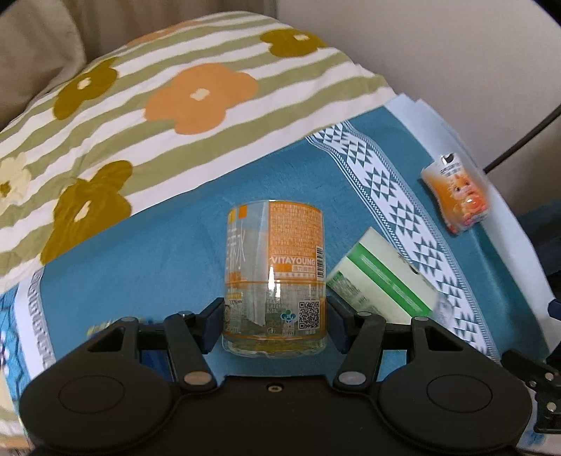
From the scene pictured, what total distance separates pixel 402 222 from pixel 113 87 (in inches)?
32.08

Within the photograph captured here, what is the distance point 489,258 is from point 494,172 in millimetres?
535

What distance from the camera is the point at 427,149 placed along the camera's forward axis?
300 mm

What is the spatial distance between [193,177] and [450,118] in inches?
29.02

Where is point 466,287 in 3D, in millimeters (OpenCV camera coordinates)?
(219, 50, 240)

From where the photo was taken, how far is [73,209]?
44.9 centimetres

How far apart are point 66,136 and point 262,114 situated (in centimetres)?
56.4

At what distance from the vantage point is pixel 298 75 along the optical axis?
0.584 m

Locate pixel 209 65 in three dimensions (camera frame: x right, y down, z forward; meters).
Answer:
(-0.188, -0.507, 0.603)

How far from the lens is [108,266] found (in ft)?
0.759

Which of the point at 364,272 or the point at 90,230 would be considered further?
the point at 90,230

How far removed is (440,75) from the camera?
527 mm

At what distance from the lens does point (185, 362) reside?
0.223 feet

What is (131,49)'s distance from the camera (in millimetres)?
631

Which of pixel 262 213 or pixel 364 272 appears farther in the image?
pixel 364 272

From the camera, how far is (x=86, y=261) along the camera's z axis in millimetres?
231

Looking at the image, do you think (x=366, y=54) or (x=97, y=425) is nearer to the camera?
(x=97, y=425)
